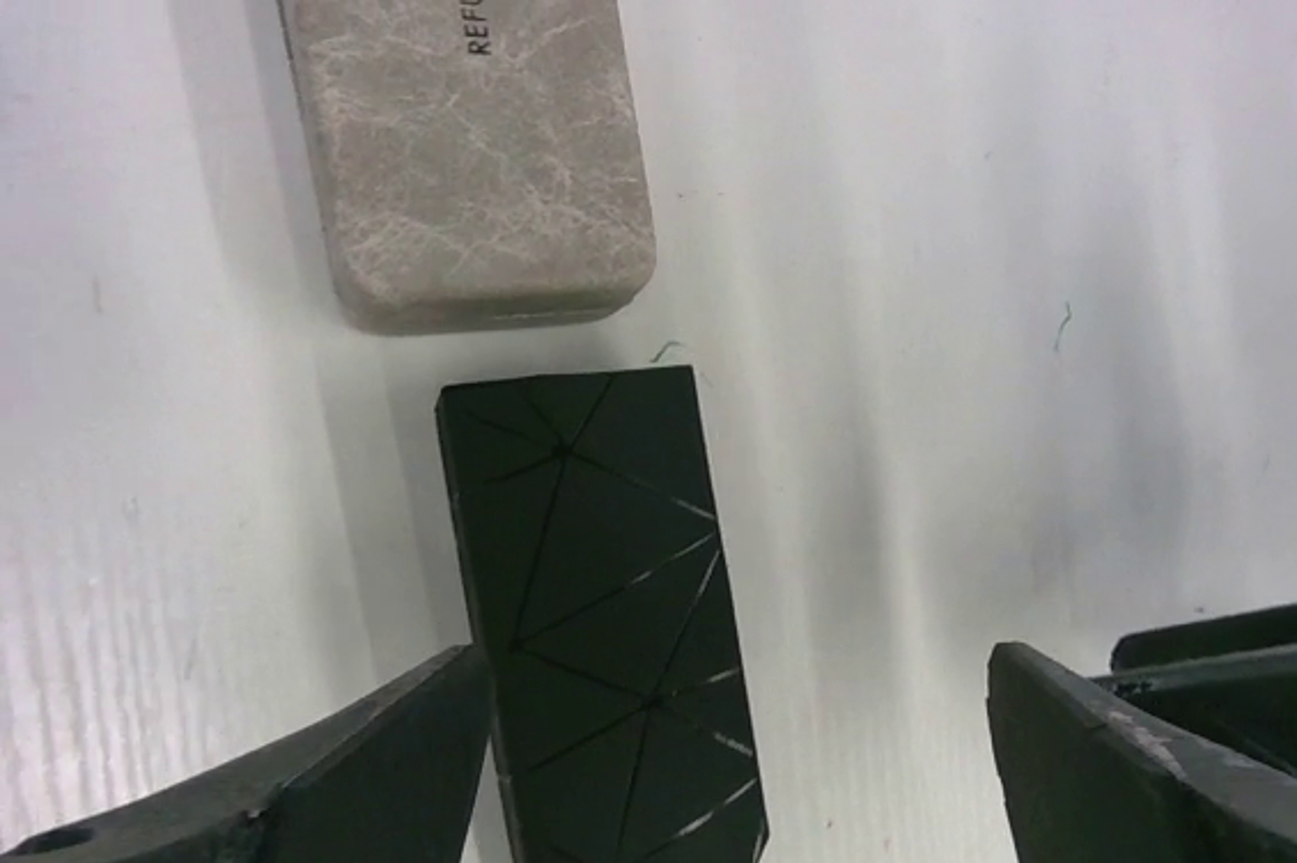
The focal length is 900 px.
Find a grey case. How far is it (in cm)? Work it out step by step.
Location: (471, 125)
Edges: (316, 178), (635, 129)
Span in pixels = √((635 - 316)² + (178 - 129)²) = 323 px
Real span ≈ 6.5 cm
Distance = focal length · real span / span in pixels = 900 · 6.5 / 323 = 18.1 cm
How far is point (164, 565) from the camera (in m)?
0.184
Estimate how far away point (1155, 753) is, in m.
0.094
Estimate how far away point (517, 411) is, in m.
0.180
